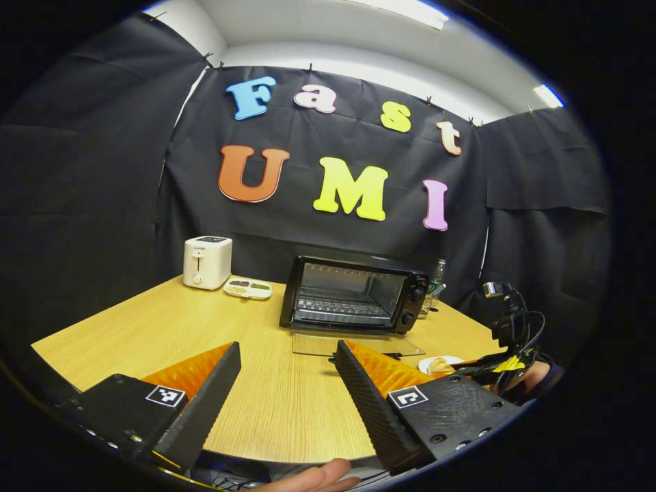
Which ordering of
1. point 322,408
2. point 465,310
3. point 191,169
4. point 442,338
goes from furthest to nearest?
1. point 465,310
2. point 191,169
3. point 442,338
4. point 322,408

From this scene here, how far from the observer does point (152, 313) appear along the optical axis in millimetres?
332

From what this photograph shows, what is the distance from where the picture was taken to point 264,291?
63.1cm

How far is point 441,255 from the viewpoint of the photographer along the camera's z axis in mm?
997

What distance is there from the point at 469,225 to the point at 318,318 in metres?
0.997

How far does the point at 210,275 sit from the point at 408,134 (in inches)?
47.28

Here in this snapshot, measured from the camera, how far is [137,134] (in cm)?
47.0

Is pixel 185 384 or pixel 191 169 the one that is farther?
pixel 191 169

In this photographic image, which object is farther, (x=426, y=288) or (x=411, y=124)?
(x=411, y=124)

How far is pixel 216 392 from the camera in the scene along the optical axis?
0.253 ft

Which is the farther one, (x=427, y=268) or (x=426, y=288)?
(x=427, y=268)

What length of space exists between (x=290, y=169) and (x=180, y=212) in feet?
1.723

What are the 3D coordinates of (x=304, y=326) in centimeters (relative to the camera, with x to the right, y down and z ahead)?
(-4.6, 19.8, 44.0)

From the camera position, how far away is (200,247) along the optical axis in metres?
0.529

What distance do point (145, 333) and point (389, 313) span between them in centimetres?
53.7

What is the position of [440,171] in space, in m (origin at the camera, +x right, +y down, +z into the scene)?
(0.633, -0.454, 1.026)

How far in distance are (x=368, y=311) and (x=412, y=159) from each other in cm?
90.7

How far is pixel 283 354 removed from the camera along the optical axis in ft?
1.095

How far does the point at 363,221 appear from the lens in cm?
95.1

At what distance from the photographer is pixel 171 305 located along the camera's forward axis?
39.4 cm

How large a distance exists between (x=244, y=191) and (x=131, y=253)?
55.8 cm

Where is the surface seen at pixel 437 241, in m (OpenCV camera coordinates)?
(0.563, -0.027, 1.016)

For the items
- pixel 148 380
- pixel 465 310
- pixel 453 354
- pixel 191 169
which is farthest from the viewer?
pixel 465 310
